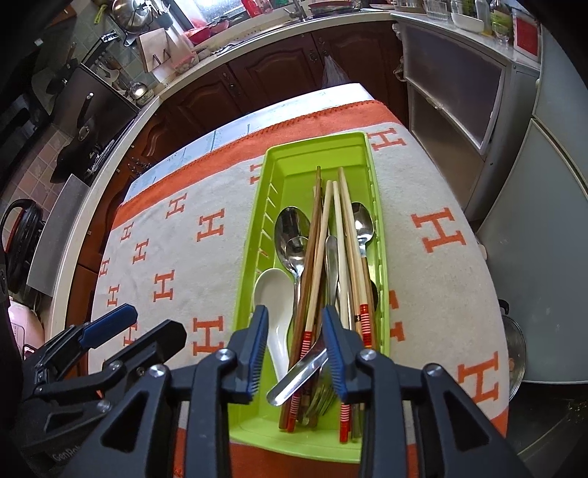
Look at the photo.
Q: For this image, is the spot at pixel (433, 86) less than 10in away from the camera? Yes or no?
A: no
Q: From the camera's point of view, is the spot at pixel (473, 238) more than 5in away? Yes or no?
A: yes
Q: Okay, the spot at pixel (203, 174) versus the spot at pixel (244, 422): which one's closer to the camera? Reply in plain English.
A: The spot at pixel (244, 422) sits closer.
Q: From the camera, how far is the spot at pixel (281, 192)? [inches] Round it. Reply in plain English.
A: Depth: 10in.
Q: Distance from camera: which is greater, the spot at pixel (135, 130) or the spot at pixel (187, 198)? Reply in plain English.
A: It's the spot at pixel (135, 130).
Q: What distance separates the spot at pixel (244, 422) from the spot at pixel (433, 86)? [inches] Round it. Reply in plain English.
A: Straight line: 39in.
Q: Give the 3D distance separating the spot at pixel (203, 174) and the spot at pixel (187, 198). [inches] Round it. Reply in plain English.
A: Around 2in, point to point.
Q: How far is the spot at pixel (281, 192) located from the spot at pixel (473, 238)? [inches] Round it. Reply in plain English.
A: Approximately 9in.
